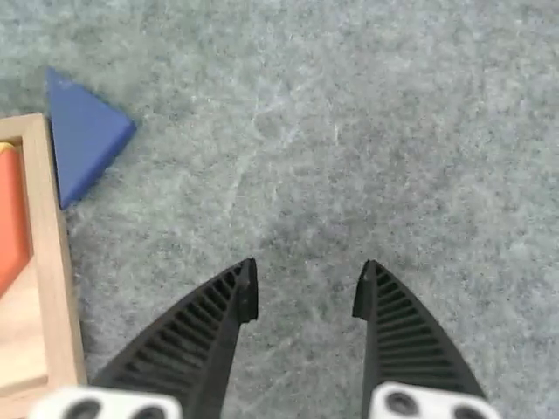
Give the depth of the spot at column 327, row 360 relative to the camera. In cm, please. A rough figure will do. 17 centimeters
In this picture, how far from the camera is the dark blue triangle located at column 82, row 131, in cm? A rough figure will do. 17 centimeters
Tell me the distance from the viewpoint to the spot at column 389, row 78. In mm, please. 201 millimeters
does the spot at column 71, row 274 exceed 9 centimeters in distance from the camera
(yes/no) Yes
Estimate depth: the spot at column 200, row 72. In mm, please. 194 millimeters
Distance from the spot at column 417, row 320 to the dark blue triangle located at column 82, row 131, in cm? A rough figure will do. 15 centimeters
